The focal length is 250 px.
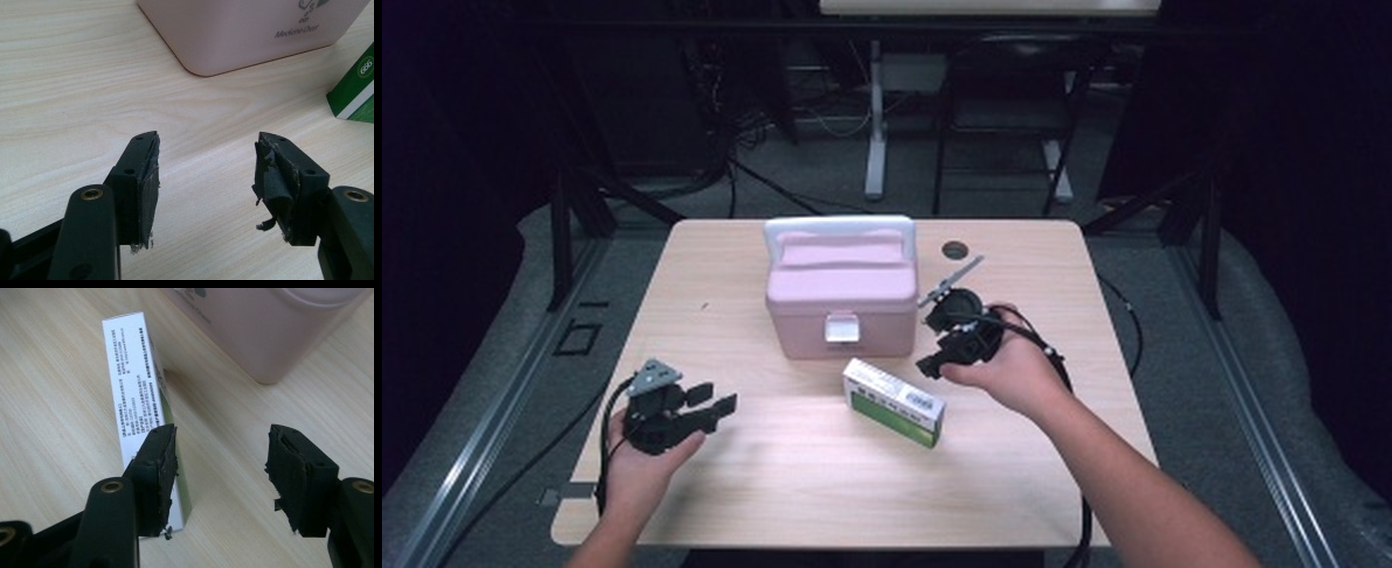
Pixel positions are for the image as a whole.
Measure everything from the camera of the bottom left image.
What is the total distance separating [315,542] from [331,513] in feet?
0.594

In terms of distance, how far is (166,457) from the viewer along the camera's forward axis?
0.084 metres

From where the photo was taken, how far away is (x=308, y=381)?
9.69 inches

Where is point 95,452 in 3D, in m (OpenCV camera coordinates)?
(-0.087, 0.024, 0.247)

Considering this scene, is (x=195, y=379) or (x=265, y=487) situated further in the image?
(x=195, y=379)

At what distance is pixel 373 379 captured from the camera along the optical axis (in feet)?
0.795

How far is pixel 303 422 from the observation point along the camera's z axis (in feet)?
0.783

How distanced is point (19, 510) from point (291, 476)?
0.255 meters

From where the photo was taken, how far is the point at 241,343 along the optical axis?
209 mm

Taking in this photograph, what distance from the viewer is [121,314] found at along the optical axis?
0.274 m

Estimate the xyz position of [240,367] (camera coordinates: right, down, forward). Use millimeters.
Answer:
(54, -61, 253)

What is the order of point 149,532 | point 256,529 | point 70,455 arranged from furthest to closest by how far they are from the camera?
point 70,455
point 256,529
point 149,532

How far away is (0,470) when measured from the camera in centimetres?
25.0

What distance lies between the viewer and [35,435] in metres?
0.254

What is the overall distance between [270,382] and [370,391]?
0.101 meters

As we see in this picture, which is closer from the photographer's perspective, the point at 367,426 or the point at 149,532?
the point at 149,532

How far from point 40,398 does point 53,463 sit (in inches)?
2.68
